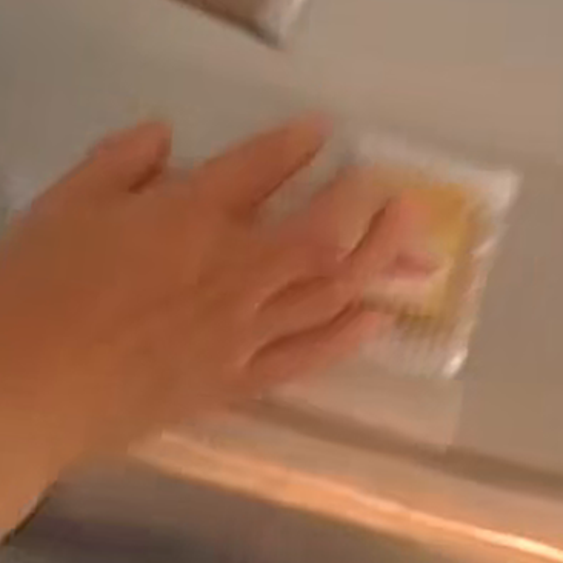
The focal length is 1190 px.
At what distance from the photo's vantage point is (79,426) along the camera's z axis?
0.344 m

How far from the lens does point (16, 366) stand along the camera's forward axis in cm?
32.0

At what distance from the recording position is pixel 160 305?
1.160ft

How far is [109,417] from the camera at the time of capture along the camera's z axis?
35.3 centimetres

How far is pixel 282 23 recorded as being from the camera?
15.86 inches

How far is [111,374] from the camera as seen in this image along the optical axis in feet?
1.139

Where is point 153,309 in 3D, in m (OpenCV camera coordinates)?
(-0.037, 0.008, 0.353)

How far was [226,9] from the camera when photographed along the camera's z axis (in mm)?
399

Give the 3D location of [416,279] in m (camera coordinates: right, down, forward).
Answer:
(0.045, -0.001, 0.397)

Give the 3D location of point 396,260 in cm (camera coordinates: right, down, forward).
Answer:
(3.8, -0.7, 39.5)

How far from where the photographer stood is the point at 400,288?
396 millimetres

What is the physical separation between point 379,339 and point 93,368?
10.2cm

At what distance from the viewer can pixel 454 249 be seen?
40.0cm

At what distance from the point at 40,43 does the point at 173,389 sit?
412 millimetres
